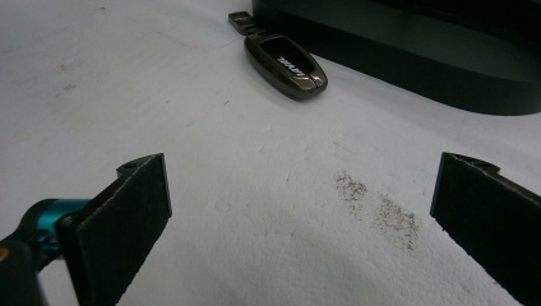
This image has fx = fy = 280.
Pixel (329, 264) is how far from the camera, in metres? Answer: 0.130 m
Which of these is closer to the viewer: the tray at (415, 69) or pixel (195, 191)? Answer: pixel (195, 191)
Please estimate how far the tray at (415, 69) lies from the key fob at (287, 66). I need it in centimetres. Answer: 9.3 cm
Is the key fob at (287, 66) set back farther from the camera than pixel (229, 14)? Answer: nope
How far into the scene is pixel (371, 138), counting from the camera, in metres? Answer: 0.182 m
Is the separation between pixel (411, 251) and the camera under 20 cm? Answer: yep
